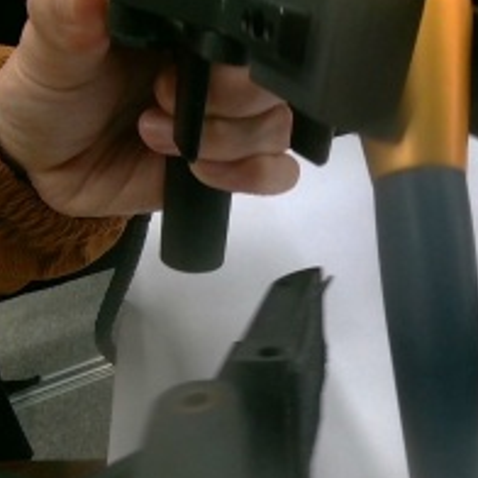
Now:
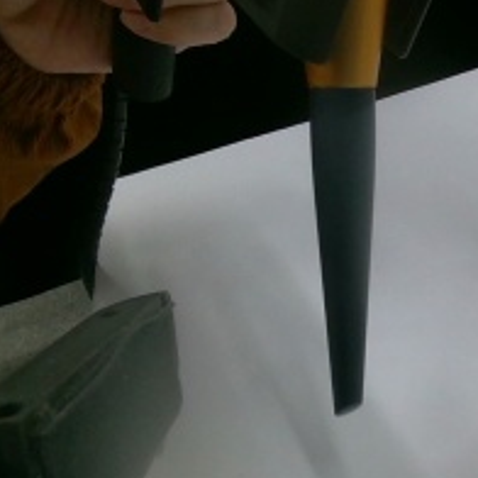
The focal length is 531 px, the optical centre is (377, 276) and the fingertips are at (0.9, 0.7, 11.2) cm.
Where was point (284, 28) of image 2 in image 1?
[327, 103]
